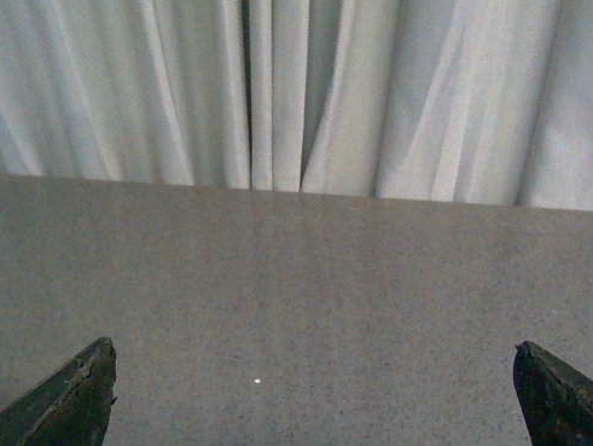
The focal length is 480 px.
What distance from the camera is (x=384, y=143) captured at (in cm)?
62.2

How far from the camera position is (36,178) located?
74.5 cm

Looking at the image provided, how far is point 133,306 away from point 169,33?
35.3 centimetres

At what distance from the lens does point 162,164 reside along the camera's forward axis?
71.5 centimetres

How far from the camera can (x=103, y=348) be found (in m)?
0.090

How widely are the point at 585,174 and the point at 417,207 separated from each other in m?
0.194

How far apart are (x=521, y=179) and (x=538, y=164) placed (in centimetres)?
3.4

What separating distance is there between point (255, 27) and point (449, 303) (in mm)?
374

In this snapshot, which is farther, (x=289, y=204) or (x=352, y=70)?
(x=289, y=204)

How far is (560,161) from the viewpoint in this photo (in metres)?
0.582

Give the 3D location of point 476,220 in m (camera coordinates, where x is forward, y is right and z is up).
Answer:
(0.599, 0.220, 0.002)

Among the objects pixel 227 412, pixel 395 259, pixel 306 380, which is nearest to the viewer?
pixel 227 412

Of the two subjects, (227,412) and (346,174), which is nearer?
(227,412)

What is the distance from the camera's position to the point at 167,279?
19.92 inches

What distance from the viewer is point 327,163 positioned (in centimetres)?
65.2

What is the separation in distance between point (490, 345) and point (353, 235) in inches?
8.34

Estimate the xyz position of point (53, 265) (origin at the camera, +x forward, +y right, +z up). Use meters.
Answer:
(0.532, -0.276, -0.048)

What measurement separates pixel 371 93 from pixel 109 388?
561 mm

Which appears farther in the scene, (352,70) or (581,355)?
(352,70)

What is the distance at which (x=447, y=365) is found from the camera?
0.395 m

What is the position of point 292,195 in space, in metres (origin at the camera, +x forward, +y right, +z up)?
(0.672, -0.005, 0.038)

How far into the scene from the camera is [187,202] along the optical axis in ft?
2.173

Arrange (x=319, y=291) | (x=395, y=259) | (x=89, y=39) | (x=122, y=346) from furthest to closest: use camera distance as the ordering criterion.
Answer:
(x=89, y=39), (x=395, y=259), (x=319, y=291), (x=122, y=346)
